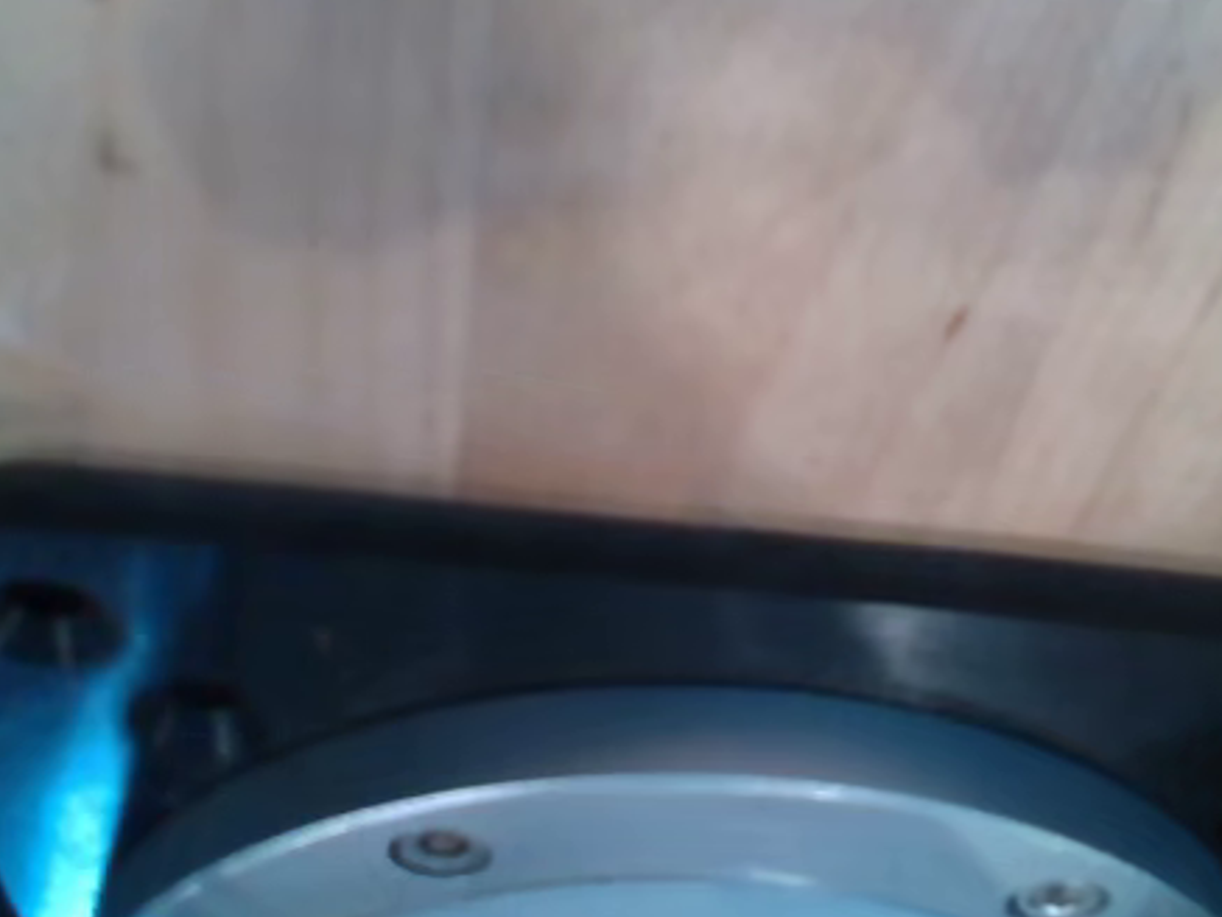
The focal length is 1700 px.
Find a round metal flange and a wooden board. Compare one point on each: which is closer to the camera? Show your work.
Round metal flange: pixel (756, 840), depth: about 14.2 cm
Wooden board: pixel (868, 90), depth: about 10.6 cm
Compare the depths: 10.6 < 14.2
Answer: wooden board
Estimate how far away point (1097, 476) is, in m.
0.131
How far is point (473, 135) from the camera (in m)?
0.109
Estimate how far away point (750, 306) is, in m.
0.119
